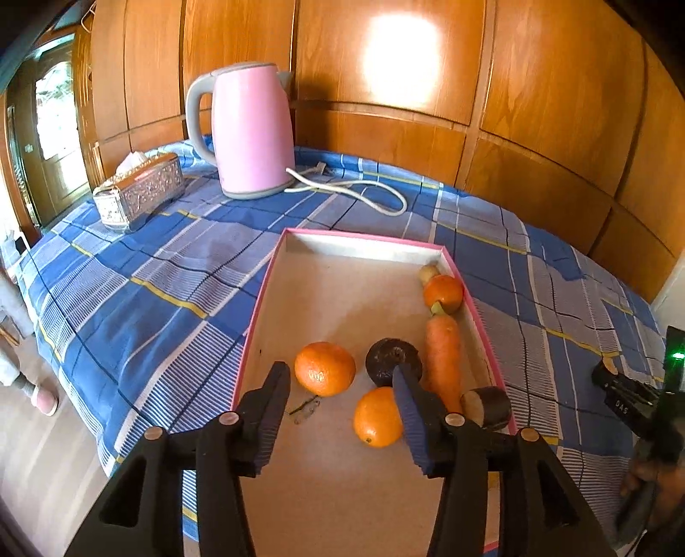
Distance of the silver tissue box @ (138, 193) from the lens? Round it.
Approx. 33 centimetres
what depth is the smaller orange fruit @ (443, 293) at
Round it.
Approx. 23 centimetres
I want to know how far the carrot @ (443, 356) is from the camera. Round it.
Approx. 18 centimetres
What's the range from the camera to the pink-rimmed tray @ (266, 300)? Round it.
Approx. 22 centimetres
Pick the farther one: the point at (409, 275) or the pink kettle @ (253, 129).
The pink kettle @ (253, 129)
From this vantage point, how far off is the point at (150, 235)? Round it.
Approx. 33 centimetres
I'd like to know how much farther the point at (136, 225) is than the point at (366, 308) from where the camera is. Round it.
Approx. 10 centimetres
